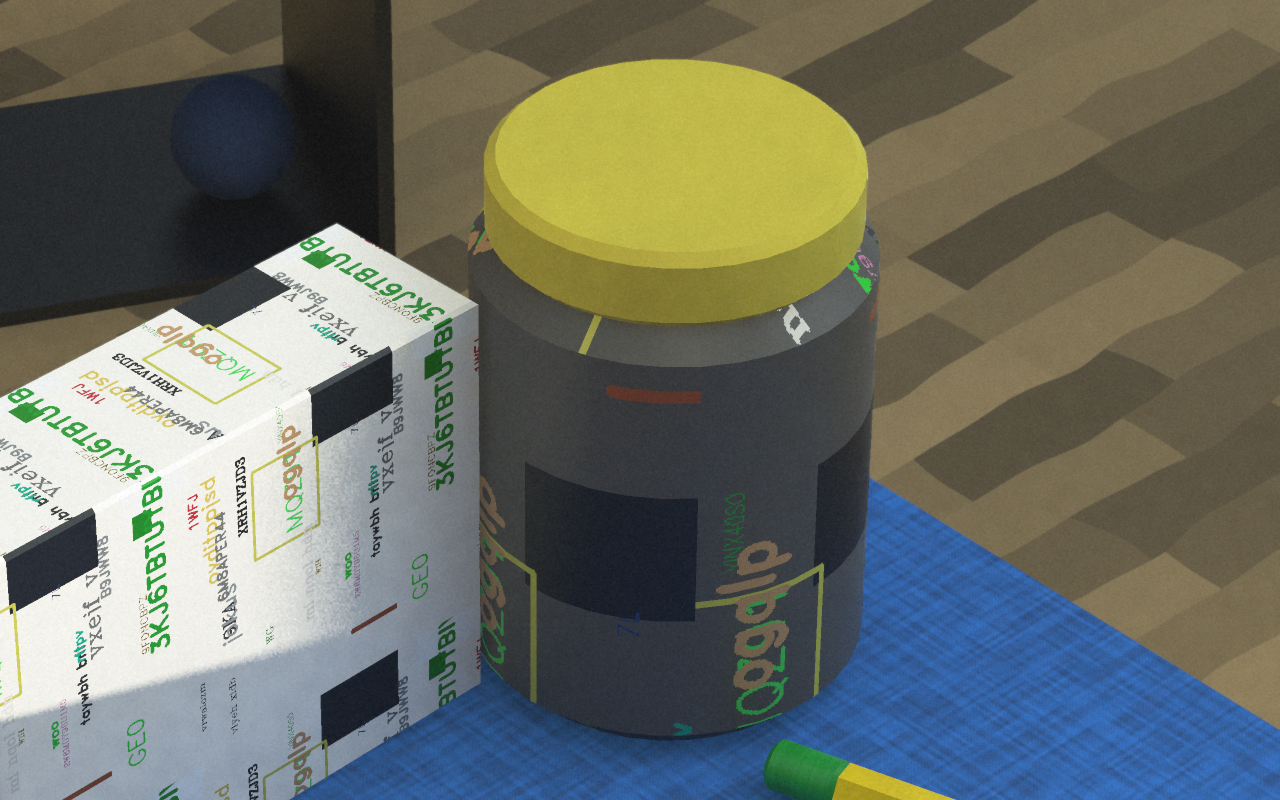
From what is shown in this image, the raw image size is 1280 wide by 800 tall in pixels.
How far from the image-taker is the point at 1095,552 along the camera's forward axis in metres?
2.344

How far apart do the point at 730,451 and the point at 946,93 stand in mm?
1883

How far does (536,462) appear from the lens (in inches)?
32.86

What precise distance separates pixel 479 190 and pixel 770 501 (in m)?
1.777

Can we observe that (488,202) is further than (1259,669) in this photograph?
No

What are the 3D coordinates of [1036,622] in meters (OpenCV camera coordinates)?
(0.074, 0.041, 0.897)

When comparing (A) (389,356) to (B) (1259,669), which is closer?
(A) (389,356)

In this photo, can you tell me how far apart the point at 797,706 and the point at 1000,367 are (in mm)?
1606

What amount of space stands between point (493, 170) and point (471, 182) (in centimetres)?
178.6

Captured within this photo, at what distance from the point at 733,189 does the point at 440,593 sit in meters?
0.094

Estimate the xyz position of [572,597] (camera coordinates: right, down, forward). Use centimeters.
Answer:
(-1.2, 3.5, 84.6)

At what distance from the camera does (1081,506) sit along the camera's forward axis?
237.5 cm

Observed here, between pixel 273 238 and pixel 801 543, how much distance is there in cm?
171.9

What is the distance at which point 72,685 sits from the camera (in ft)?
2.604

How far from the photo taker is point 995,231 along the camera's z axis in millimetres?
2577

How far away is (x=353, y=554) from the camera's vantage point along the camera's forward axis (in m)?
0.834

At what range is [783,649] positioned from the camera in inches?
33.68

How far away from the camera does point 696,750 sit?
0.865 meters

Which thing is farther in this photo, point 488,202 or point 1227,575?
point 1227,575

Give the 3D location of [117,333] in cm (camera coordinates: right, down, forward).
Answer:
(-26.9, -3.4, 248.7)

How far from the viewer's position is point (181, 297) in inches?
99.00
